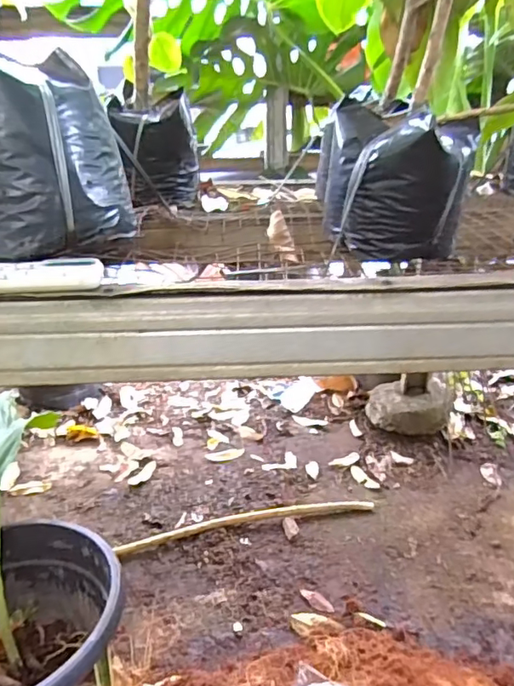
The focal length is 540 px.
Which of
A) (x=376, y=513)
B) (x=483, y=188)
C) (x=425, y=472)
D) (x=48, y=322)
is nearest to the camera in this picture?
(x=48, y=322)

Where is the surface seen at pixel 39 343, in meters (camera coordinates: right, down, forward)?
(-0.187, 0.000, 0.465)

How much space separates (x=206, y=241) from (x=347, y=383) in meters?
1.134

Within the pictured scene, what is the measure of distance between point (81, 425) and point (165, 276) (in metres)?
1.168

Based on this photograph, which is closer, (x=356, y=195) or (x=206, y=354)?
(x=206, y=354)

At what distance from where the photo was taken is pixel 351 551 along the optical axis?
1.157m

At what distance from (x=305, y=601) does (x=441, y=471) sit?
21.86 inches

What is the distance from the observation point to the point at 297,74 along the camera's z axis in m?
1.504

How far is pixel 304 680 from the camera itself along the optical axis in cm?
79.9

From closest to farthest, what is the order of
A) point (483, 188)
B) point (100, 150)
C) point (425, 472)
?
point (100, 150), point (483, 188), point (425, 472)

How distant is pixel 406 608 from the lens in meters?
1.014

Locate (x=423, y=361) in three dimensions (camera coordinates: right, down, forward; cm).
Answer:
(15.5, 1.7, 50.2)

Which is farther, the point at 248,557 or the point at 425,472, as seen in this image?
the point at 425,472

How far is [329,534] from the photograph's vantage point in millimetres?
1198

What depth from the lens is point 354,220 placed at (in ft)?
1.992

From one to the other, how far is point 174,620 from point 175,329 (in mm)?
740

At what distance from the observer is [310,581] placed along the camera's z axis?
1.080m

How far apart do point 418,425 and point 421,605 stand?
0.549 metres

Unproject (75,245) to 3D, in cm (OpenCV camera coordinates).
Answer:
(-18.3, -9.8, 54.4)

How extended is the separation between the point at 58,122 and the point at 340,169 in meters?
0.296

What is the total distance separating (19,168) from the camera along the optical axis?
50.6 centimetres

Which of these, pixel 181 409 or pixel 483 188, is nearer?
pixel 483 188

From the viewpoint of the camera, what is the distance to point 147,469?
4.644ft
